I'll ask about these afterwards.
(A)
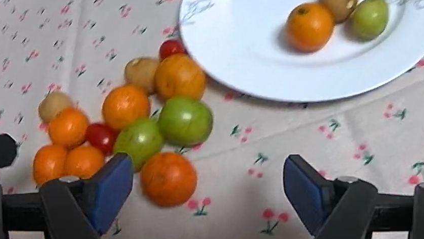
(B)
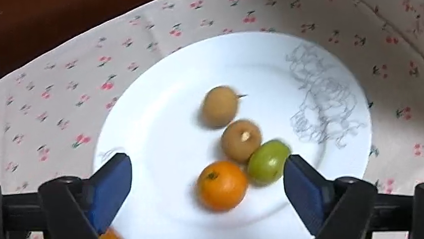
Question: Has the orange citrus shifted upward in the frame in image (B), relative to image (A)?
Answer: No

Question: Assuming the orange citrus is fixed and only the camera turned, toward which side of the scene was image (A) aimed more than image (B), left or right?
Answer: Right

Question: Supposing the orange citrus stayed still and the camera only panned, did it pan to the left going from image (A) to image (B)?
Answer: Yes

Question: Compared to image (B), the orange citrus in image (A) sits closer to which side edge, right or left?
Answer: Left

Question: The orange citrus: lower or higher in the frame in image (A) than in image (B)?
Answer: Higher

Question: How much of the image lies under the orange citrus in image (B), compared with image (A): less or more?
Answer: Less

